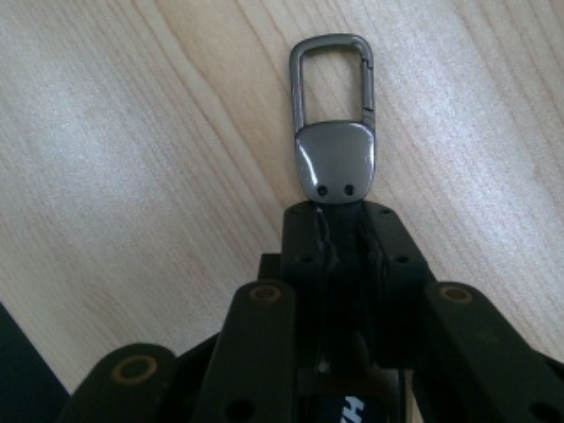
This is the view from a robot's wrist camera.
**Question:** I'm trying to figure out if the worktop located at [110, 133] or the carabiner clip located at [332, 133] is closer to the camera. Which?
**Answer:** carabiner clip

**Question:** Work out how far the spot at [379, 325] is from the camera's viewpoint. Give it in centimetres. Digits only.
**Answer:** 6.8

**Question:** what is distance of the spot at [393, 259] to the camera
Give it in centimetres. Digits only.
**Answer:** 6.7

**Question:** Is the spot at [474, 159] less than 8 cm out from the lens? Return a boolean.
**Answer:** False

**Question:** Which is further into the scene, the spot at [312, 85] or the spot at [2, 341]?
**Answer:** spot at [2, 341]

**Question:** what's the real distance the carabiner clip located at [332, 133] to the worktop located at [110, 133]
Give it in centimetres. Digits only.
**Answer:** 6.4

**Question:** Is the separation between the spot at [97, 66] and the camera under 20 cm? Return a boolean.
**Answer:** True

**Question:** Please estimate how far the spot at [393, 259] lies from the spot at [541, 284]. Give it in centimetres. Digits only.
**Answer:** 7.1

